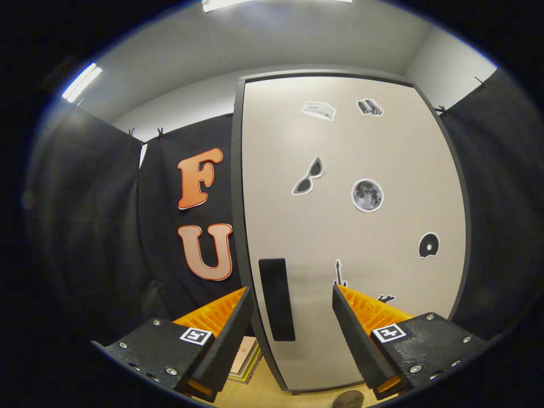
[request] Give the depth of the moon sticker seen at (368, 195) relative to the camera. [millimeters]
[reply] 206 millimeters.
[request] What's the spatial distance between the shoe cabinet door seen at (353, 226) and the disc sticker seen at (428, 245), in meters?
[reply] 0.123 meters.
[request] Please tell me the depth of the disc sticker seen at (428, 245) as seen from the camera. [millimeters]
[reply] 181 millimeters.
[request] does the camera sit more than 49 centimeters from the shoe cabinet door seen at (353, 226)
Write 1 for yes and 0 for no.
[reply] 0
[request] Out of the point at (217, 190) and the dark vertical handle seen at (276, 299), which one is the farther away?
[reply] The point at (217, 190).
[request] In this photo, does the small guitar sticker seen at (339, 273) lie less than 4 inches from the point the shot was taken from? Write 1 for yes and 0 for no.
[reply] 0
